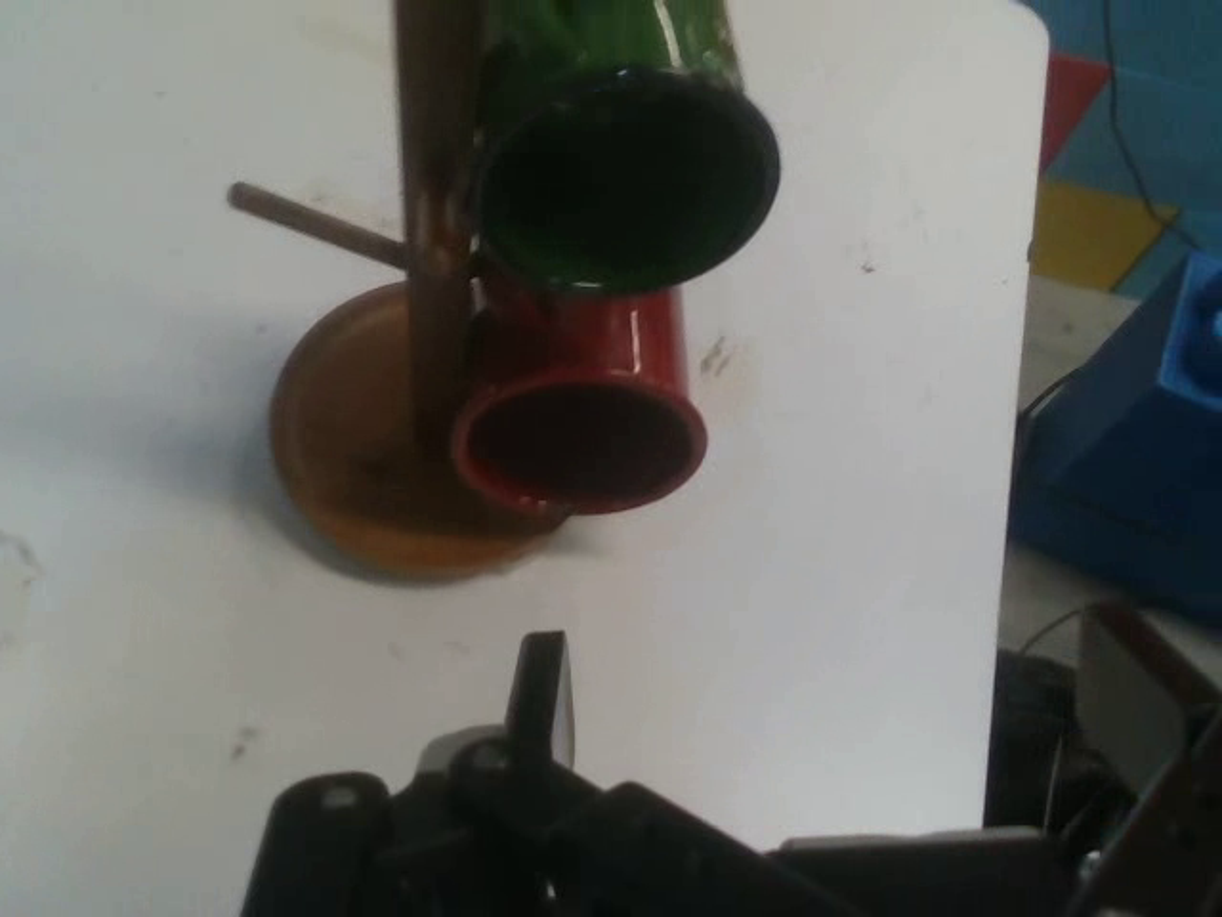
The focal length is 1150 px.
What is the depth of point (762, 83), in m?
0.668
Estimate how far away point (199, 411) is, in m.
0.532
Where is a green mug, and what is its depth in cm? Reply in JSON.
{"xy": [631, 161], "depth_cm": 38.0}
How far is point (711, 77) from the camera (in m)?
0.308
